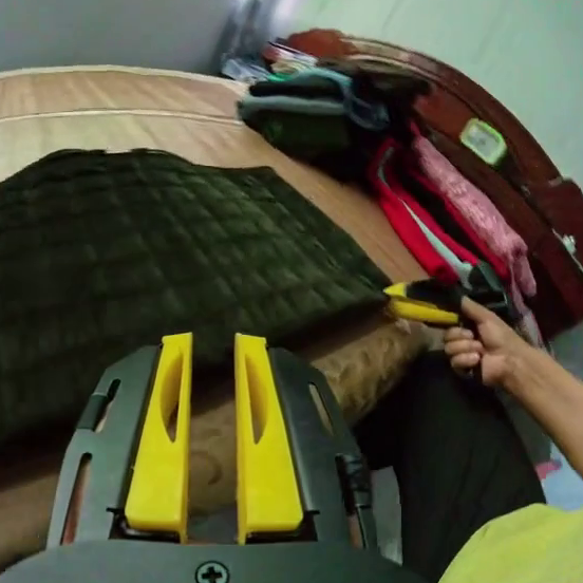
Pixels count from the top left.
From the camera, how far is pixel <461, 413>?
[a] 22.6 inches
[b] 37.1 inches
a
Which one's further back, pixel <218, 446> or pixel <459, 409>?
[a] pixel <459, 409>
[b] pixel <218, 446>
a
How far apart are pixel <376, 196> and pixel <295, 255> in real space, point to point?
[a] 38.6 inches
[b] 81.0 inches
a
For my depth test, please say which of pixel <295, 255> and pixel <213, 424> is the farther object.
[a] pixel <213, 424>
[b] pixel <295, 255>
b
